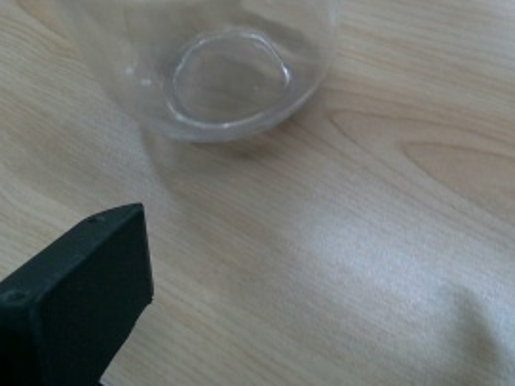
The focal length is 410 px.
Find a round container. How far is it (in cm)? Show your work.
Pixel: (204, 38)
Edges: (82, 55), (329, 55)
Apparent size = 329 - 82 = 247 px
Real size ≈ 9.9 cm
Depth = focal length × real size / apparent size = 410 × 9.9 / 247 = 16.4 cm
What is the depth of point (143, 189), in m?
0.14
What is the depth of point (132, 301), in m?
0.08
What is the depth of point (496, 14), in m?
0.17
